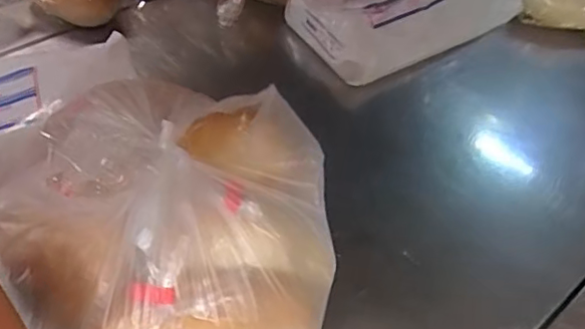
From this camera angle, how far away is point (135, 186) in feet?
1.096

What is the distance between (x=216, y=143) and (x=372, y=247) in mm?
275

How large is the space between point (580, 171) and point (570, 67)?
0.141 m

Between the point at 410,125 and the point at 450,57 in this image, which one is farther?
the point at 450,57

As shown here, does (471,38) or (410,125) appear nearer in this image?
(410,125)

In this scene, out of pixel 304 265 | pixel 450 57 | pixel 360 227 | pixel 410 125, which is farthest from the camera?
pixel 450 57

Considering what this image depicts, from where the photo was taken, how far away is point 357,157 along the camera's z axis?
2.240ft

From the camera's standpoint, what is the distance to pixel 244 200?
1.200 feet

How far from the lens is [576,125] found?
84.8 centimetres

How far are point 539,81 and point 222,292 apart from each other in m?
0.646

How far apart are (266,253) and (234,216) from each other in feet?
0.101

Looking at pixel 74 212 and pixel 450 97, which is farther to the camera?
pixel 450 97

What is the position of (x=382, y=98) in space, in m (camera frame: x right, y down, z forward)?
(0.107, -0.079, 0.738)

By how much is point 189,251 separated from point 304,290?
8.8cm

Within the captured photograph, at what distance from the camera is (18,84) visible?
56.8cm

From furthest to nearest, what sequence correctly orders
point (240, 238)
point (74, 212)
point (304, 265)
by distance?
point (304, 265)
point (240, 238)
point (74, 212)

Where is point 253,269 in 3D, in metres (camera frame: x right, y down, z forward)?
(-0.024, 0.063, 0.360)

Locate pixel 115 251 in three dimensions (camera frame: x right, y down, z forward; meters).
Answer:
(-0.098, 0.048, 0.328)

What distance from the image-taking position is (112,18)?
2.328 feet

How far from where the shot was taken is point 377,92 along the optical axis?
0.738 m

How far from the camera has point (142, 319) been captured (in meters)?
0.321

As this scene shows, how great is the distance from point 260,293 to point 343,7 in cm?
50.8

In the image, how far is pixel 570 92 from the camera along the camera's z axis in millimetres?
839
